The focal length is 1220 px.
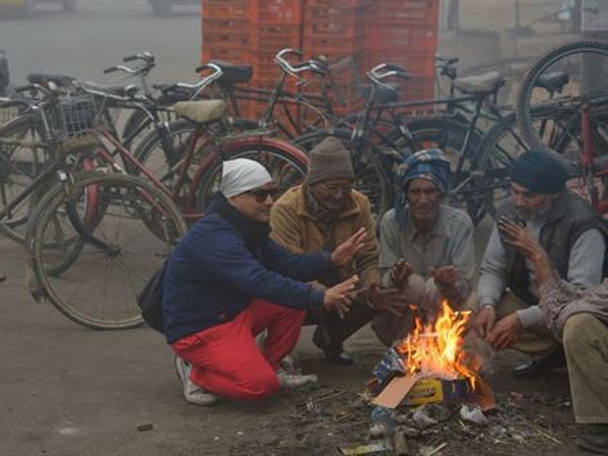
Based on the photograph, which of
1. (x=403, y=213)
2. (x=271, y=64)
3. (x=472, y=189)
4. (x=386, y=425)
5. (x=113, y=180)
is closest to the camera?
(x=386, y=425)

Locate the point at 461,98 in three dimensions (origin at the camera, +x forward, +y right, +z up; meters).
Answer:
(9.01, 1.16, 0.95)

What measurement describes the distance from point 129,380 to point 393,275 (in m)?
1.48

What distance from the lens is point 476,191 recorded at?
8.80 meters

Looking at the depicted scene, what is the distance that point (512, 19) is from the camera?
943 inches

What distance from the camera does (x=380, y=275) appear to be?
632cm

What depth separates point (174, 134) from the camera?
8.85 m

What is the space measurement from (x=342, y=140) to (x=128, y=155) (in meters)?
1.52

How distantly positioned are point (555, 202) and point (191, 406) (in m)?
2.00

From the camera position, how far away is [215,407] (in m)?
5.85

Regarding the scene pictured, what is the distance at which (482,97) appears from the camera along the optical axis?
8873 millimetres

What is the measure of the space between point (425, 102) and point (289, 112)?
1232mm

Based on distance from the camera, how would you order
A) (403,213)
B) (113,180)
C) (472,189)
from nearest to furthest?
1. (403,213)
2. (113,180)
3. (472,189)

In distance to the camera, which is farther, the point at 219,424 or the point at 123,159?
the point at 123,159

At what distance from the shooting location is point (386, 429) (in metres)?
5.19

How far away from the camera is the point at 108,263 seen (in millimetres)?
7850

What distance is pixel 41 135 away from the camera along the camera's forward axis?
28.3 feet

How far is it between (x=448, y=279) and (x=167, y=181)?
3.09m

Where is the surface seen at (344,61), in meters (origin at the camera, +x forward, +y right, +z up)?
(10.05, 0.34, 1.36)

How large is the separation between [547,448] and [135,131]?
16.1 feet

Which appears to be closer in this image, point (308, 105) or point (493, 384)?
point (493, 384)

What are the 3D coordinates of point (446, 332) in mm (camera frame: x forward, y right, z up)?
(5644, 659, -484)

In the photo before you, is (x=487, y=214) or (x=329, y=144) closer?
(x=329, y=144)
